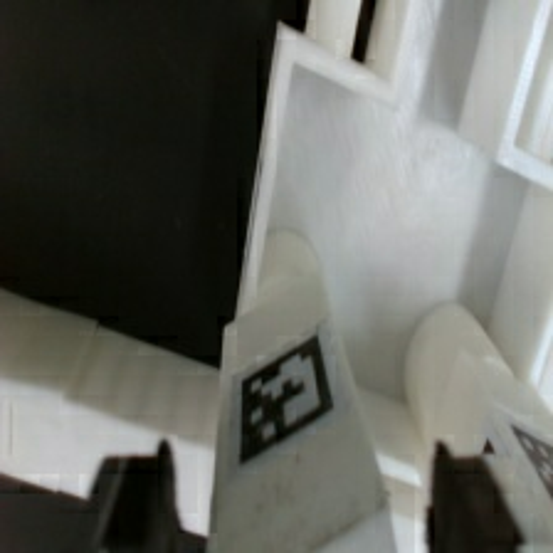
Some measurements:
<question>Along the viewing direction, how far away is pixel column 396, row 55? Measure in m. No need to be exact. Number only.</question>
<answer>0.11</answer>
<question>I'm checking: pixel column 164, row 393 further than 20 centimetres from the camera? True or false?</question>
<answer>False</answer>
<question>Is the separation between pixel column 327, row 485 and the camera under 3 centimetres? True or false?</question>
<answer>False</answer>
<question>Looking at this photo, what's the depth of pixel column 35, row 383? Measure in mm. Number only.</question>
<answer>119</answer>
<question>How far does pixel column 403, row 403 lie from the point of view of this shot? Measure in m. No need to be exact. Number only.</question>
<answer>0.16</answer>
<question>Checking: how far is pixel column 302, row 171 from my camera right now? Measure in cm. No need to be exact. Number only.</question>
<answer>14</answer>
